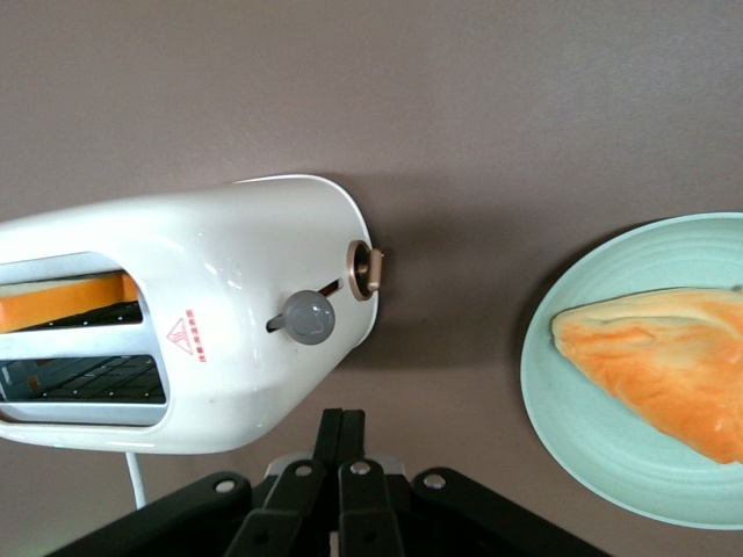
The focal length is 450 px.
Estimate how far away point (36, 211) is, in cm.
42.7
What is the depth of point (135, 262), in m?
0.19
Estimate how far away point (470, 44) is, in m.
0.28
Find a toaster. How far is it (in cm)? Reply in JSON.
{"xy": [221, 298], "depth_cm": 18.8}
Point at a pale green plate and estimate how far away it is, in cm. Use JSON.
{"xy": [635, 467], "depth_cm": 30.1}
